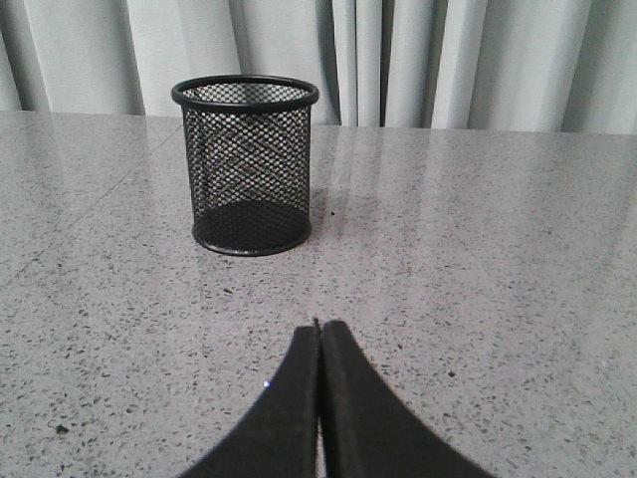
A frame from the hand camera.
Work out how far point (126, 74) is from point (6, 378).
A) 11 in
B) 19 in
B)
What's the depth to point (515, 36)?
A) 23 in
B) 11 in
A)
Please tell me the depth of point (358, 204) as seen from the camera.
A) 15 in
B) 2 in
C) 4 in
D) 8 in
A)
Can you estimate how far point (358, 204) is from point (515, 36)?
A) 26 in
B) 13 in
B)
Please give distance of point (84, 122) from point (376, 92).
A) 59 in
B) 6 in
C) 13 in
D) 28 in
C)
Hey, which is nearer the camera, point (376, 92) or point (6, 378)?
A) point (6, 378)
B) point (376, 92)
A)
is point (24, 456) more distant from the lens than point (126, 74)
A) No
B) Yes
A)
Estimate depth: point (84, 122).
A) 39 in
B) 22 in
B)
